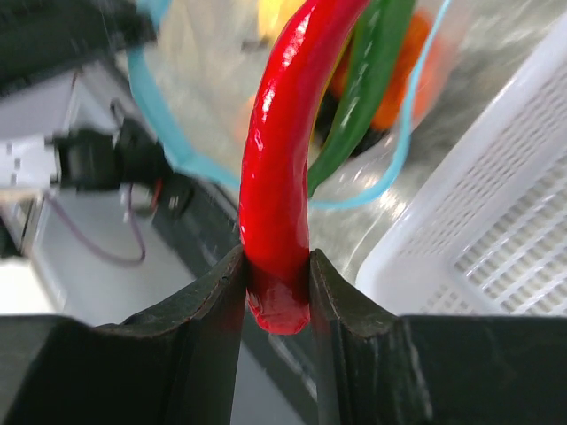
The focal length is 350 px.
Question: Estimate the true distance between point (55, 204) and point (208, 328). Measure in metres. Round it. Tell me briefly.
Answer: Going straight from point (55, 204) to point (208, 328) covers 0.88 m.

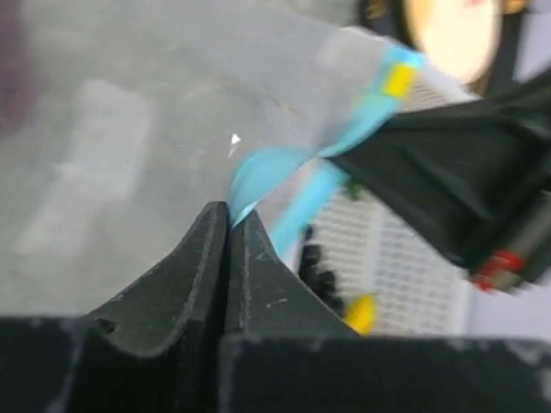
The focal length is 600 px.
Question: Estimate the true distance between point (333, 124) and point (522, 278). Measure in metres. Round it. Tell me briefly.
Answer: Going straight from point (333, 124) to point (522, 278) covers 0.10 m.

